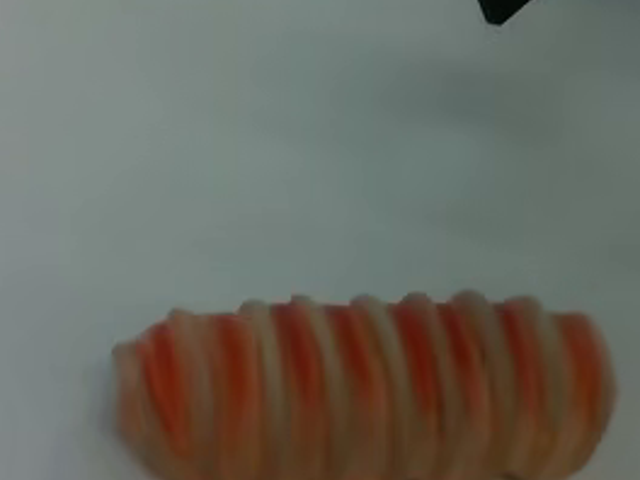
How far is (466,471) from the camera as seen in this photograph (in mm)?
394

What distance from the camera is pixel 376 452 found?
15.09 inches

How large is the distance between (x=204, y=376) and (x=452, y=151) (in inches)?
7.63

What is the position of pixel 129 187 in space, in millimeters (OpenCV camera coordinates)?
(-65, -18, 504)

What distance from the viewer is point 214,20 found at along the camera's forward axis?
0.605m

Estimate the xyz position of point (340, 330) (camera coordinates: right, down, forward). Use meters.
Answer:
(0.006, 0.025, 0.399)

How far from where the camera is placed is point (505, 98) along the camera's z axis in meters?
0.580

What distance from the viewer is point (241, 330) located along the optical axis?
39.5 centimetres

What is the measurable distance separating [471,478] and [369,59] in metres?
0.239

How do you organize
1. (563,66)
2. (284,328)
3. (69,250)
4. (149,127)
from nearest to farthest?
(284,328) < (69,250) < (149,127) < (563,66)

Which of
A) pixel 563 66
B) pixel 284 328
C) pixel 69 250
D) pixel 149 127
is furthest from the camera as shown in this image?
pixel 563 66

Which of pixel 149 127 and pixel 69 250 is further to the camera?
pixel 149 127

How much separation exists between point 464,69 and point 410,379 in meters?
0.234

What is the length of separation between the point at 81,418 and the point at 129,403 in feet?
0.099

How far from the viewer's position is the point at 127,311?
45.1 cm

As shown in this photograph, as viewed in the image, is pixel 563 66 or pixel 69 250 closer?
pixel 69 250

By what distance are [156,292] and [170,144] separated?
0.281 ft

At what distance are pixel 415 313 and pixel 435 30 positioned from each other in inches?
9.31

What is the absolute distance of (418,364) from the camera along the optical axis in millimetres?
391

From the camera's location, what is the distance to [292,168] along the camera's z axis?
52.5cm

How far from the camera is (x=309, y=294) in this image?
46.8 cm

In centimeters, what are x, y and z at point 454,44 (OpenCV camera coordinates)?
(5.5, -7.9, 61.0)
